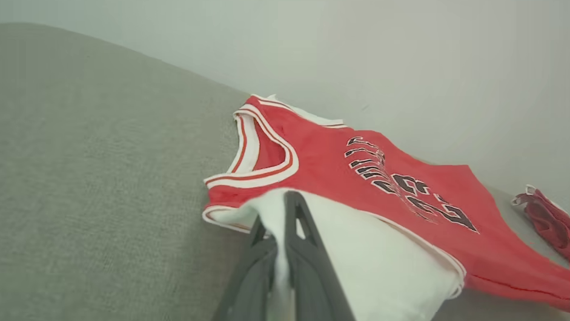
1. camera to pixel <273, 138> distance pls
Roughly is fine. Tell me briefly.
34 cm or so.
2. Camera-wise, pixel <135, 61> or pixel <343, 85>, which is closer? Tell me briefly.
Pixel <135, 61>, by the look of it.
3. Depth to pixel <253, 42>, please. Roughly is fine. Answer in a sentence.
It's 59 cm away.
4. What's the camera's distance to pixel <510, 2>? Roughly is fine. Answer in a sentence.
It's 56 cm away.
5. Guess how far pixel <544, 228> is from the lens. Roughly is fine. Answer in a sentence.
It's 47 cm away.
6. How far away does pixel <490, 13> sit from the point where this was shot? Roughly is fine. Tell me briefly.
Maybe 57 cm.
